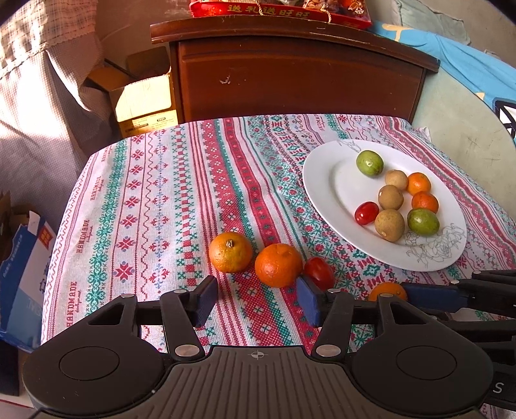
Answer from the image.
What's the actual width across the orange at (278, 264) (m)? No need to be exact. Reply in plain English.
The real width of the orange at (278, 264) is roughly 0.03m.

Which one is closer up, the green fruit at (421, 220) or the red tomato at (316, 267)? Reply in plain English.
Checking the green fruit at (421, 220) against the red tomato at (316, 267), the one with less depth is the red tomato.

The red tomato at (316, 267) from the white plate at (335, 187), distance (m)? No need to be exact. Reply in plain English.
Going straight from the red tomato at (316, 267) to the white plate at (335, 187) covers 0.11m.

